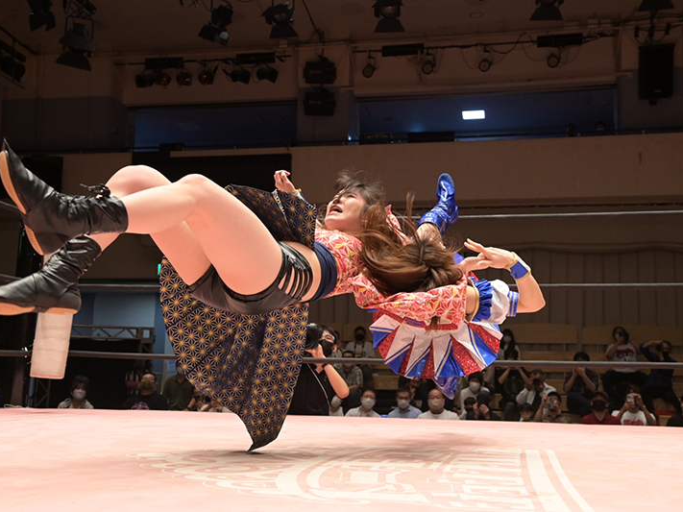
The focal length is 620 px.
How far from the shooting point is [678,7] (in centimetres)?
621

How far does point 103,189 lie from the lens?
3.62ft

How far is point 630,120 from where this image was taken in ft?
20.8

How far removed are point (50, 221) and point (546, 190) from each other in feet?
18.8

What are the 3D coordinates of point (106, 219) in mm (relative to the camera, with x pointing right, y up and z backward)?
(-404, 63, -1073)

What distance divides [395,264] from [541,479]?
2.10 ft

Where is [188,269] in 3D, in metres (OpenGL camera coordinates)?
(-0.35, -0.03, -1.41)

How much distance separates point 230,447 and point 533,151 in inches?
215

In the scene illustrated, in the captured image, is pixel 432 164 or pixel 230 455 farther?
pixel 432 164

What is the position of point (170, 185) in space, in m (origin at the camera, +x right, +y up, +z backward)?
(-0.32, 0.13, -1.18)

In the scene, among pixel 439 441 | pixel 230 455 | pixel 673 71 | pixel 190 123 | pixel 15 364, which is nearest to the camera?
pixel 230 455

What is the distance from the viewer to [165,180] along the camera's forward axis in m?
1.39

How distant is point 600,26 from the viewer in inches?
255

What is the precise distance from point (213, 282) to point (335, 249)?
1.08 ft

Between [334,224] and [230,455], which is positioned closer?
[230,455]

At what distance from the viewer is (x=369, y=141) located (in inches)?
264

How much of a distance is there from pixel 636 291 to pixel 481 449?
5858 mm

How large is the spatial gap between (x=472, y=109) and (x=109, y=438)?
7.40 m

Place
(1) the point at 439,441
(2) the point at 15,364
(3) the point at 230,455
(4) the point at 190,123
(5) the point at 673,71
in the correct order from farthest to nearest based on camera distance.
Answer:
(4) the point at 190,123 → (5) the point at 673,71 → (2) the point at 15,364 → (1) the point at 439,441 → (3) the point at 230,455

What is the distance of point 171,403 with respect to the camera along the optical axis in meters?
4.68

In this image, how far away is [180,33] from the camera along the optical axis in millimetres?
7080

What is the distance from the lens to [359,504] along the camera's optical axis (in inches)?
32.2

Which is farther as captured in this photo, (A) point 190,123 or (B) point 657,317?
(A) point 190,123
